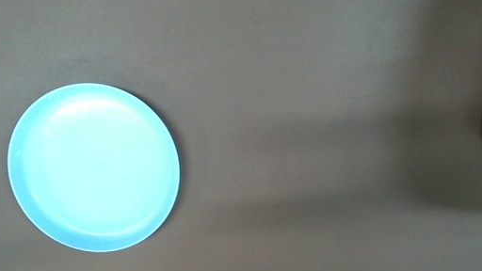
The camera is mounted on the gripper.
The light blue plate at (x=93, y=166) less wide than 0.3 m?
yes
